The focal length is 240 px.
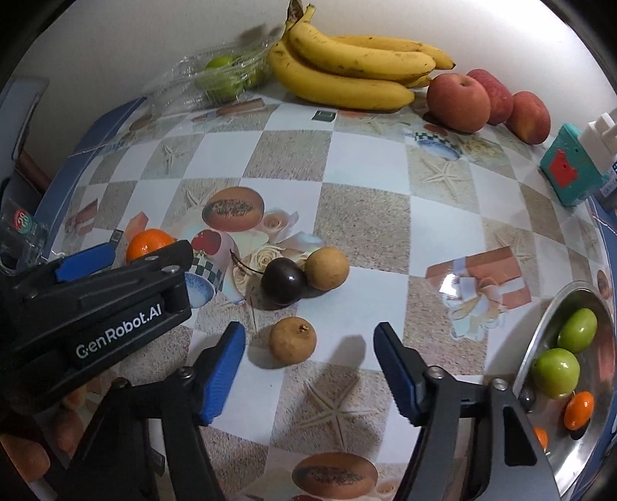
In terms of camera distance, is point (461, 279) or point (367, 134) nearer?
point (461, 279)

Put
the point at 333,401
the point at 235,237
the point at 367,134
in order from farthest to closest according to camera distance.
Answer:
the point at 367,134, the point at 235,237, the point at 333,401

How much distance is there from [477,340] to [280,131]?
0.239 meters

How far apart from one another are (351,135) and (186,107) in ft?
0.817

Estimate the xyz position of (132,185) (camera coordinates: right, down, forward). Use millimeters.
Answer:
(-195, -88, 199)

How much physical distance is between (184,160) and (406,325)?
0.803 feet

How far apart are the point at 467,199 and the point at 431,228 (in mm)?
52

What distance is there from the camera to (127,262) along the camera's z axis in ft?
0.431

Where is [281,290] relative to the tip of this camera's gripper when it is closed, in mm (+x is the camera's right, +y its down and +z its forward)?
(-15, -22, 2)

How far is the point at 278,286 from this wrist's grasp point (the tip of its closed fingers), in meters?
0.030

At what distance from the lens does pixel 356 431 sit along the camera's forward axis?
113 millimetres

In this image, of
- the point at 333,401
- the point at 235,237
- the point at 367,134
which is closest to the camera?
the point at 333,401

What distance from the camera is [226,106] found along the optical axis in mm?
233

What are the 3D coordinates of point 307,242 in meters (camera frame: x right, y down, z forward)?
(0.000, -0.015, 0.158)

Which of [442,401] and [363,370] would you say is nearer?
[442,401]

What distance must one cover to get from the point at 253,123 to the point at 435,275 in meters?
0.218

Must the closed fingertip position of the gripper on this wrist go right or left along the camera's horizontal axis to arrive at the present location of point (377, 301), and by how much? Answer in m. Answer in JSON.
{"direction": "right", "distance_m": 0.042}

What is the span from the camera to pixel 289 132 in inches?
7.72

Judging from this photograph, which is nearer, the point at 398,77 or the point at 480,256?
the point at 480,256

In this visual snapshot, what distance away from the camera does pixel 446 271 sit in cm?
14.1

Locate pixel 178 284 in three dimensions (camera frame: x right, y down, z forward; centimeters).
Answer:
(-4.9, 0.7, 8.0)

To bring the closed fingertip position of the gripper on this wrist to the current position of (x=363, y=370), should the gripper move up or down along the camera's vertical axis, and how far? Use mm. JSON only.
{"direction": "down", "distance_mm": 26}

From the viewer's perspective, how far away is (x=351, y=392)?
123mm

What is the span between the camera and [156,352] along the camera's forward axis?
139 millimetres

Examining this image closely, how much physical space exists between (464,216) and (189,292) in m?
0.216

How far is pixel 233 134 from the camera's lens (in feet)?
0.671

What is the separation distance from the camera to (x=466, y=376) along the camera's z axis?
0.116 meters
